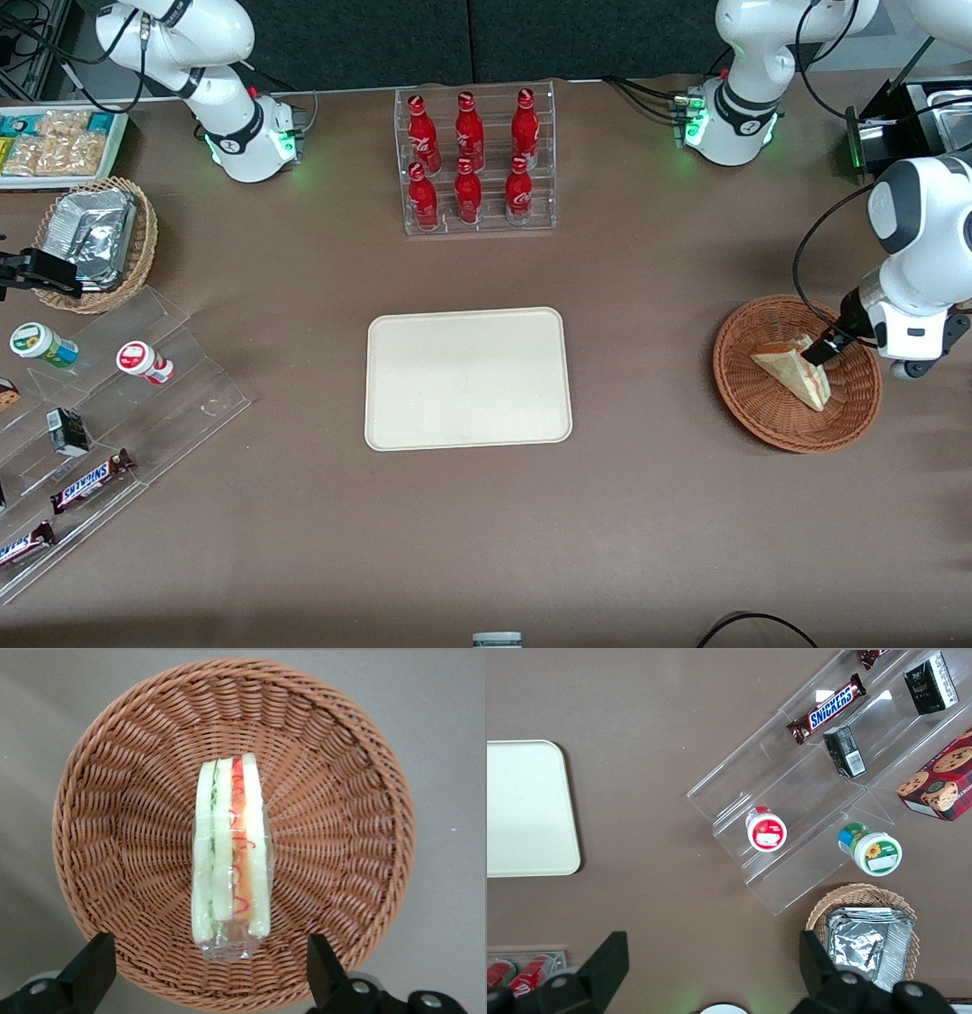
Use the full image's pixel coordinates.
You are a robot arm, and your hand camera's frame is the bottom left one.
> Work out how far the basket at <118, 795> is from the point at <256, 945>. Tell me briefly.
Looks like 18.4 cm.
> What distance is the point at <233, 727> from the camera at? Tell me briefly.
Estimated at 28.5 cm.
> Range to the basket at <118, 795>? Tell me briefly.
Maybe 29.6 cm.
> Which has the lower depth value, the point at <34, 801> or the point at <256, 945>? Answer in a sentence.
The nearer one is the point at <256, 945>.
> How far would I have to move to get from the point at <233, 727> to the point at <34, 801> in a straight line? Tell me briefly.
About 20.6 cm.
> How far do you reckon the point at <38, 764> is from the point at <100, 697>? Answer in a sentence.
That's roughly 8.8 cm.
> Depth of the point at <38, 764> from the viewer? Answer in a sentence.
It's roughly 30.7 cm from the lens.
